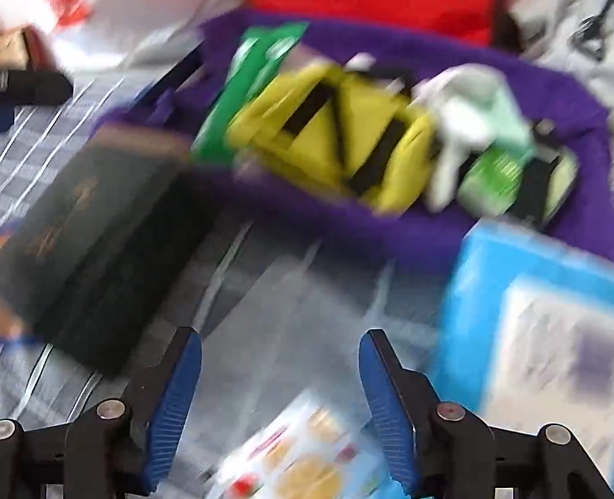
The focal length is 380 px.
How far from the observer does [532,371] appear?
0.109m

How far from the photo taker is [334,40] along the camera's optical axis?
299mm

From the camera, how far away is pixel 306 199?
18.4 centimetres

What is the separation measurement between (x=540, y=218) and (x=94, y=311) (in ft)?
0.753

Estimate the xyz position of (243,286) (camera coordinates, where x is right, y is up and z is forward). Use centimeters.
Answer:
(-3.4, -2.0, 19.9)

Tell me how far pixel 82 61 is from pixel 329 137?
0.344 m

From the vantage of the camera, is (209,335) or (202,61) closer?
(209,335)

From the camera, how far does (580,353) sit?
0.110 meters

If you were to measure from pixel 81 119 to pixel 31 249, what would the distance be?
0.703ft

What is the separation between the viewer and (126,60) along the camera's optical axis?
0.326 metres

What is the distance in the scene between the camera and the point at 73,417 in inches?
6.32

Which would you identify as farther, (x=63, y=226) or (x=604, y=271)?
(x=63, y=226)

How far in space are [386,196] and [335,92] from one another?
71 millimetres

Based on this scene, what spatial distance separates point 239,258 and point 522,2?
0.316 m

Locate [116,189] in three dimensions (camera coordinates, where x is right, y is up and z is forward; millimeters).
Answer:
(-90, 29, 163)

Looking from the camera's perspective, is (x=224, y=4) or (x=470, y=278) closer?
(x=470, y=278)

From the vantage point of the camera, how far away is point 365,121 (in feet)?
0.668

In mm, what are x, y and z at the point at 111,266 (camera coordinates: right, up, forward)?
(-84, -8, 149)

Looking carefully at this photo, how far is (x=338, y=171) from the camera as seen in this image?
0.194m

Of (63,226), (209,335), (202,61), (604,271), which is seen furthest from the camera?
(202,61)

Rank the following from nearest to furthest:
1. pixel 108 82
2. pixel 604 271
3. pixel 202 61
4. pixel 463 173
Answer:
1. pixel 604 271
2. pixel 463 173
3. pixel 202 61
4. pixel 108 82

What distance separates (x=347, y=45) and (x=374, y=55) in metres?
0.025

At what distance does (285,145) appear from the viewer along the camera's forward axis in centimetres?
19.7
